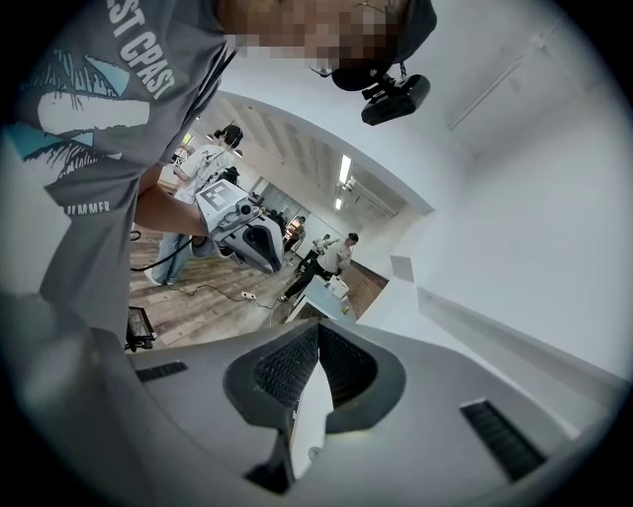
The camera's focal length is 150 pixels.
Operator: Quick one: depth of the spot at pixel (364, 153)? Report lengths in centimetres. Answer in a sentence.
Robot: The camera sees the spot at pixel (364, 153) at a depth of 108.3 cm.
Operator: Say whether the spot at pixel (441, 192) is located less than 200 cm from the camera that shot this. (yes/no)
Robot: yes
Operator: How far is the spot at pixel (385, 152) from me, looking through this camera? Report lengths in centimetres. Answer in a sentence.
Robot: From the lens, the spot at pixel (385, 152) is about 106.0 cm away.
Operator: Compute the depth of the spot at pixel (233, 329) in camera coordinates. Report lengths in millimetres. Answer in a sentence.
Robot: Along the camera's viewing axis, the spot at pixel (233, 329) is 1368 mm out.
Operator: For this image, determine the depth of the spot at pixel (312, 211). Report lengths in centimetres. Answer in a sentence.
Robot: In this image, the depth of the spot at pixel (312, 211) is roughly 490.6 cm.
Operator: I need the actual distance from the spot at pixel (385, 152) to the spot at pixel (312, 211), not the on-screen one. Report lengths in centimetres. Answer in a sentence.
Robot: The Euclidean distance from the spot at pixel (385, 152) to the spot at pixel (312, 211) measures 394.9 cm.
